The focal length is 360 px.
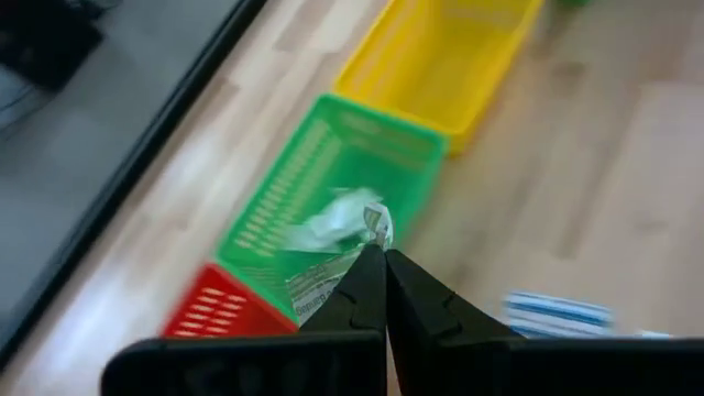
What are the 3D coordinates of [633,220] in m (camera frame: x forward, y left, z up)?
(0.235, -0.185, -0.013)

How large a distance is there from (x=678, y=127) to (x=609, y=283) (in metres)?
0.124

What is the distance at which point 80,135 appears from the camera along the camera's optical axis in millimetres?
1917

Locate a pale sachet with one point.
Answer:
(372,224)

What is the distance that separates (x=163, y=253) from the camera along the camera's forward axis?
13.60 inches

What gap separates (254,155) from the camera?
1.165ft

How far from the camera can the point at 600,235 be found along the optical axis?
9.36 inches

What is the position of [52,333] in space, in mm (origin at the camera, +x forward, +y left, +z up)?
(352, 302, -132)

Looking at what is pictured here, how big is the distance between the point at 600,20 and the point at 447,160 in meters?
0.175

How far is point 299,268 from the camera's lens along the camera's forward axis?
0.291 metres

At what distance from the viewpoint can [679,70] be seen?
0.260m

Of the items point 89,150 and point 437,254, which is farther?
point 89,150

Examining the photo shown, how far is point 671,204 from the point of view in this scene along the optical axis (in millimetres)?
232

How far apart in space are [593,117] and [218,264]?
0.980 ft

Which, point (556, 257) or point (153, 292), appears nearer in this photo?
point (556, 257)

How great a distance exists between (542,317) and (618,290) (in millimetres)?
49

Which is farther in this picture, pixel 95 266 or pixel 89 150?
pixel 89 150

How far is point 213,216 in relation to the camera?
34.4cm
